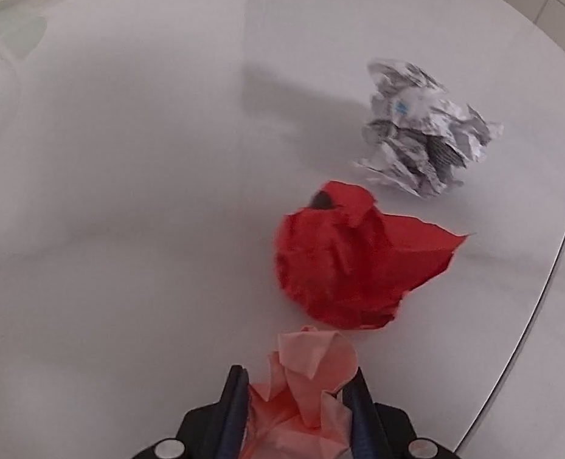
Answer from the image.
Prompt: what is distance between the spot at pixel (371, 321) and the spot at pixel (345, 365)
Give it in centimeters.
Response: 2.9 cm

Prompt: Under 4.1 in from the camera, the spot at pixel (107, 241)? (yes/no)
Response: no

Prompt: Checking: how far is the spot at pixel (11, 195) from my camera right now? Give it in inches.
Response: 6.6 in

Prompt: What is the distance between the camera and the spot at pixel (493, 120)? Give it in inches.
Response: 9.0 in

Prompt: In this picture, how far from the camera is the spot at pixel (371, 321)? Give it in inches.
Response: 5.1 in

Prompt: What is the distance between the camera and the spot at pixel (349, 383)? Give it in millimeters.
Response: 104 mm

